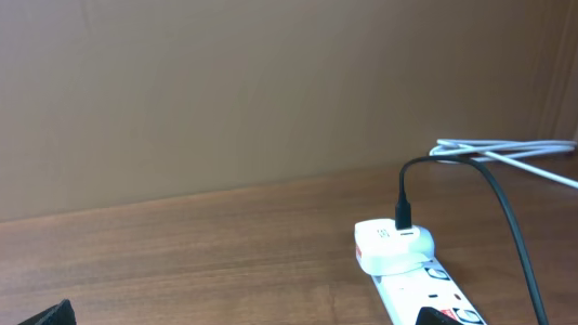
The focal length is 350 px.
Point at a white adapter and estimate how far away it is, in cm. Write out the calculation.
Location: (395, 256)
Endpoints: (384, 305), (447, 272)
Size in the image = sqrt((447 - 384)^2 + (305 - 272)^2) = 71 px
Physical size: about 6.9 cm
Distance from the camera = focal length * physical size / size in the image = 350 * 6.9 / 71 = 34.0 cm
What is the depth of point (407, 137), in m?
0.596
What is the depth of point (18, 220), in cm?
66.0
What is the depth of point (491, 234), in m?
0.401
